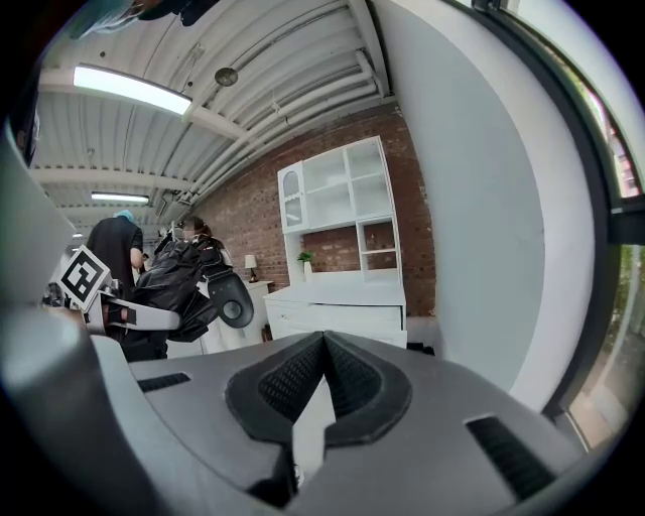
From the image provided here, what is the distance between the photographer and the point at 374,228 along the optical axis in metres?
1.38

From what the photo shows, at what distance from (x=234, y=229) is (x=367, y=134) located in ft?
7.66

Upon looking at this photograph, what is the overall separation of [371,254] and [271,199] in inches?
57.05

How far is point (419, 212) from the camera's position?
1194 mm

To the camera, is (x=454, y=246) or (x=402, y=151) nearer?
(x=454, y=246)

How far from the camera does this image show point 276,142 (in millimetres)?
1704

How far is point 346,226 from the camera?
1.41 metres

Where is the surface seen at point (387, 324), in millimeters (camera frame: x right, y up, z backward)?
(349, -374, -762)

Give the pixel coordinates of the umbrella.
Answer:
[175, 283]

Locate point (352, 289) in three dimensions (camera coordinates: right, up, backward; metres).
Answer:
(0.205, -0.244, -1.079)

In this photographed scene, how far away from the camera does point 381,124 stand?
1.23m

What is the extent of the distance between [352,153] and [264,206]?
52.26 inches

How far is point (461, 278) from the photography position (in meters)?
0.66

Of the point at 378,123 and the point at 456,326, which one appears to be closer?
the point at 456,326

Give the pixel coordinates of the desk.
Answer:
(337, 301)

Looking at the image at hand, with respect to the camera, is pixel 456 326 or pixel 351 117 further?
pixel 351 117

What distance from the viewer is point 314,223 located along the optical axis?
1383 millimetres

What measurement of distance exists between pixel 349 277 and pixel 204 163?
3226 mm

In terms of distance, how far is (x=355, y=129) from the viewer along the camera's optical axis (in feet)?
4.44
